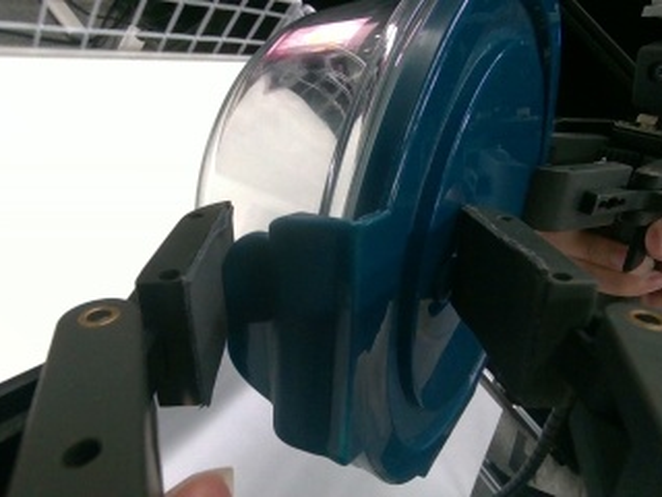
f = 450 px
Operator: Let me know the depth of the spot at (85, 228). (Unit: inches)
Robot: approx. 15.4 inches
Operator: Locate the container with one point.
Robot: (437, 208)
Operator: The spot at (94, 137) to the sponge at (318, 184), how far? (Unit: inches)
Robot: no sponge in this image
